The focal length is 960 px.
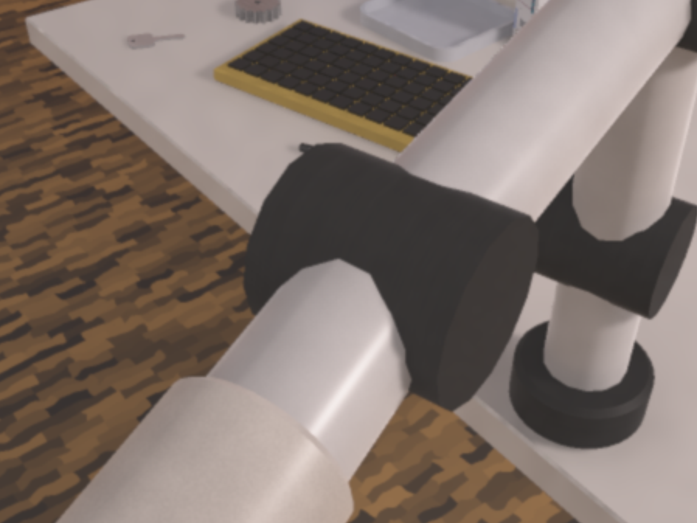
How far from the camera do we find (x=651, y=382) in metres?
0.559

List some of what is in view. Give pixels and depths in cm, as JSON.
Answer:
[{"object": "gear", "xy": [258, 8], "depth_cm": 98.3}, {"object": "tray", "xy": [438, 19], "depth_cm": 99.1}]

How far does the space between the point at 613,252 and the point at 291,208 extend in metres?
0.244

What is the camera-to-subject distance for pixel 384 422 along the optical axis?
274 millimetres

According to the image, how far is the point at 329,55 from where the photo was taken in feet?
2.953

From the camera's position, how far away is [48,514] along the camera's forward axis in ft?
4.962

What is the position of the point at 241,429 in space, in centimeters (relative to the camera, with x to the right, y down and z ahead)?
(-2.6, 4.1, 23.9)

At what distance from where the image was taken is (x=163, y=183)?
2.191 metres

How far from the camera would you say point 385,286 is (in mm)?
272

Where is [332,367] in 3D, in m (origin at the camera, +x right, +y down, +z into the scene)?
(-0.004, 0.028, 0.258)

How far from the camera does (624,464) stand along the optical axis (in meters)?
0.554

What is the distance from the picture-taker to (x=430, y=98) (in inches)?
33.10
